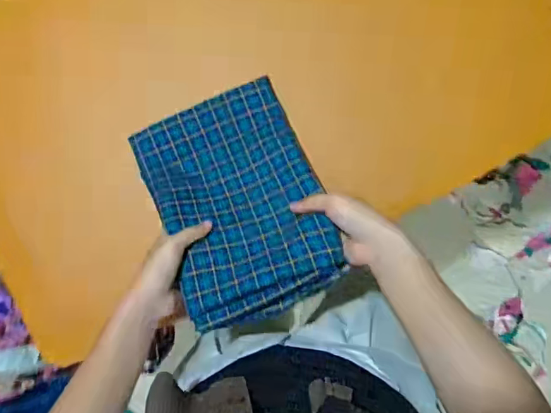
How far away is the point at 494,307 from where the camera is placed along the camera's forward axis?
4.099 ft

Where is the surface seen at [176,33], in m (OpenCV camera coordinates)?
(-0.180, -0.311, 0.865)

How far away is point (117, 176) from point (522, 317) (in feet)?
3.345

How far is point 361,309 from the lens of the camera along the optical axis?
640mm

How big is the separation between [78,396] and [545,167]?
117.1cm

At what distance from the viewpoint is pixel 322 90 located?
38.27 inches

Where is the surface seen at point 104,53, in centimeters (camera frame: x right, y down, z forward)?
(-28.8, -25.7, 80.0)

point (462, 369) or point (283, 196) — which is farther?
point (283, 196)

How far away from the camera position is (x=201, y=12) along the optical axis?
2.862ft

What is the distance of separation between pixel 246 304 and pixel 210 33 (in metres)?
0.584

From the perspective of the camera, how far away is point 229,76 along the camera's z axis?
936 mm

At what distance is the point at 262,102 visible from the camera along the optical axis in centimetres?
58.2

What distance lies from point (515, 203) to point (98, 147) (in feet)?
3.233

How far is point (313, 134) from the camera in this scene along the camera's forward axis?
100.5 centimetres

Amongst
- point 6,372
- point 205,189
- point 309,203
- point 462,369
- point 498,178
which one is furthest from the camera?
point 498,178

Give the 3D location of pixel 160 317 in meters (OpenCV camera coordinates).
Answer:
(-0.116, 0.111, 0.481)

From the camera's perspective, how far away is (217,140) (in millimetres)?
586

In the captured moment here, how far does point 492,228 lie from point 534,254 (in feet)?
0.376

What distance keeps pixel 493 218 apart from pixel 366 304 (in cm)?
73.7

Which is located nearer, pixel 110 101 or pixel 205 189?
pixel 205 189

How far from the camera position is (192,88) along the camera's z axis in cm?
91.8

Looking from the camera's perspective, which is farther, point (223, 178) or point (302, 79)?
point (302, 79)

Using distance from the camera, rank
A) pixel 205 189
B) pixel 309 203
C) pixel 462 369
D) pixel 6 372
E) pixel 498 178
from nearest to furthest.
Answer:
pixel 462 369 → pixel 309 203 → pixel 205 189 → pixel 6 372 → pixel 498 178
